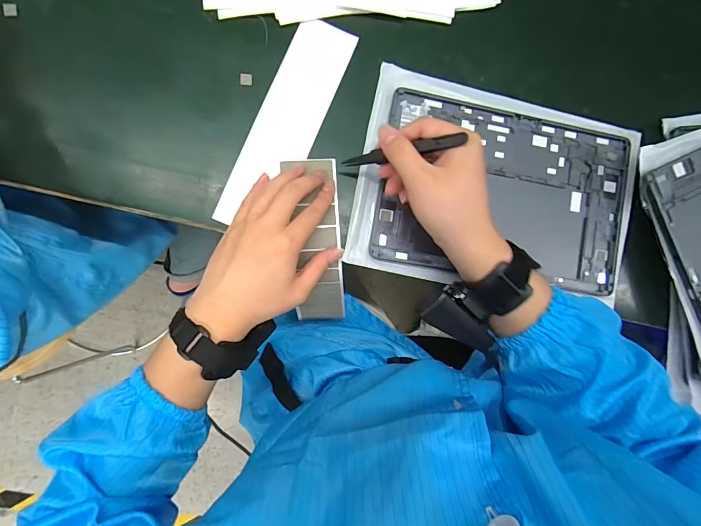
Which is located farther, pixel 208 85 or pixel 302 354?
pixel 302 354

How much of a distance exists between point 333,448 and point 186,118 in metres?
0.312

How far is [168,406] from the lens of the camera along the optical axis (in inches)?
11.71

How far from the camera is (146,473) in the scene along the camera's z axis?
297 mm

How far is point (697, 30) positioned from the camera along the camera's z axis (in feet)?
1.413

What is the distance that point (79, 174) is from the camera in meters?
0.342

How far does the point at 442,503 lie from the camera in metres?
0.194

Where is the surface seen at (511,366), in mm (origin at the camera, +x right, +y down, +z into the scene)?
(137, 88, 319)

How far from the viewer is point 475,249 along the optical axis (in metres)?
0.289

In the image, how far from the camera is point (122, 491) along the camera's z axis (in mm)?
287

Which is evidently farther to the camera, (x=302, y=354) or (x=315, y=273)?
(x=302, y=354)

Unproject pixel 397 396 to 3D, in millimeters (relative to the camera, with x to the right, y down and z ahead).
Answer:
(40, 113, 315)

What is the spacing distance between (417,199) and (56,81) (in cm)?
34.8

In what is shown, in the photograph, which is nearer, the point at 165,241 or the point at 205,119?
the point at 205,119

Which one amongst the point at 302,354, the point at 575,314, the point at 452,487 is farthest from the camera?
the point at 302,354

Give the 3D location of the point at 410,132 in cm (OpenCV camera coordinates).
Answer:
(4.8, -10.5, 30.1)

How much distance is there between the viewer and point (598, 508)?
0.201 m

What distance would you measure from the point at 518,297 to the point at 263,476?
8.76 inches

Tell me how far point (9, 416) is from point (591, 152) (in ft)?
4.441

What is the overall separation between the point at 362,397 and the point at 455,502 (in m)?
0.127

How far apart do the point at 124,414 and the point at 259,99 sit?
0.966ft

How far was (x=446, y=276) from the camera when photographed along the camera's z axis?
36.1 centimetres

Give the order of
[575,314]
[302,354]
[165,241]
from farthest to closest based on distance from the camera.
[165,241]
[302,354]
[575,314]
